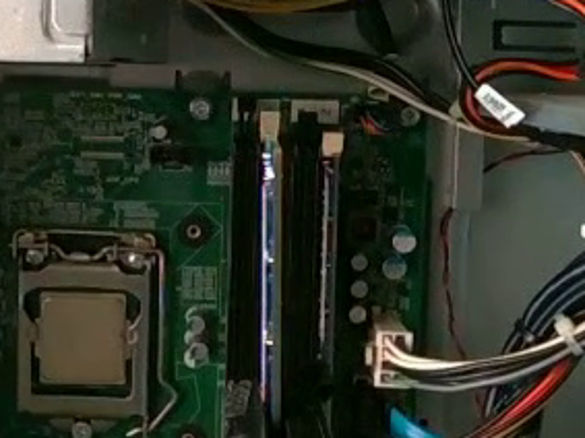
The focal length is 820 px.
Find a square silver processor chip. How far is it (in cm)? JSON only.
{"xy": [81, 350], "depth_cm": 28.4}
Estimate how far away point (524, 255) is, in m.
0.302
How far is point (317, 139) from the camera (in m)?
0.276
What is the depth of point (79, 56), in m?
0.145
